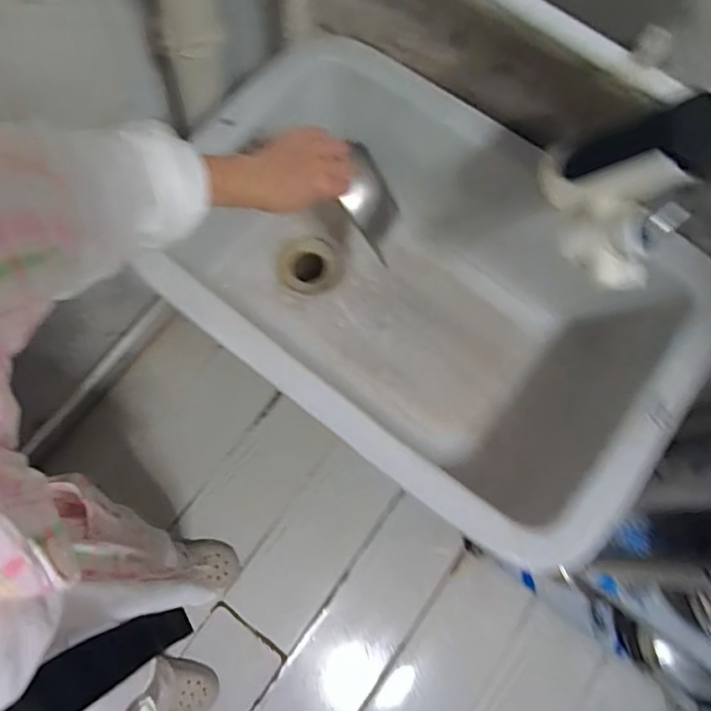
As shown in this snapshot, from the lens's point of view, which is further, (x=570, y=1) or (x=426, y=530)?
(x=426, y=530)

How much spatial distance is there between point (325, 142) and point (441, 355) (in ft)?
1.179

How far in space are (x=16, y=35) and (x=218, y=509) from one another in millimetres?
1015

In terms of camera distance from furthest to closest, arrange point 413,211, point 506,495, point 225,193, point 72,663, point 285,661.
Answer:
point 285,661 → point 413,211 → point 506,495 → point 225,193 → point 72,663

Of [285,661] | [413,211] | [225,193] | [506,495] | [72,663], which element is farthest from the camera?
[285,661]

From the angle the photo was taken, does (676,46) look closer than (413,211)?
Yes

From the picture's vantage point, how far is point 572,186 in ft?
1.629

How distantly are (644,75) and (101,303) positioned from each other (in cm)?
100.2

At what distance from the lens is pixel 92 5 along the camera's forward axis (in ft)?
2.114

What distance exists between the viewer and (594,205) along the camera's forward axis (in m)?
0.494

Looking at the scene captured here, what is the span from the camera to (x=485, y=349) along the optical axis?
0.761m

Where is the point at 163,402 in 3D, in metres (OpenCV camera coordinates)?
(-0.493, 0.120, 1.315)

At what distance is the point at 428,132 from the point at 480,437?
38.7cm

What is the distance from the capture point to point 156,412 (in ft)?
4.289

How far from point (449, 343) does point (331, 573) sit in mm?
734

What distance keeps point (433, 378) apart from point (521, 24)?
41.2 cm

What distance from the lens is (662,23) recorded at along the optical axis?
0.497m

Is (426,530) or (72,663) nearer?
(72,663)

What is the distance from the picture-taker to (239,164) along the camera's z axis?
0.493 meters

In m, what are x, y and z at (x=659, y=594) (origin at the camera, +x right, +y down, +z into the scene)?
(0.474, 0.381, 0.885)

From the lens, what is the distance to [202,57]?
2.300 feet

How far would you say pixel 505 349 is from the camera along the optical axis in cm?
75.4

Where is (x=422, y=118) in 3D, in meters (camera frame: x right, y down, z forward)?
(0.076, -0.280, 0.664)
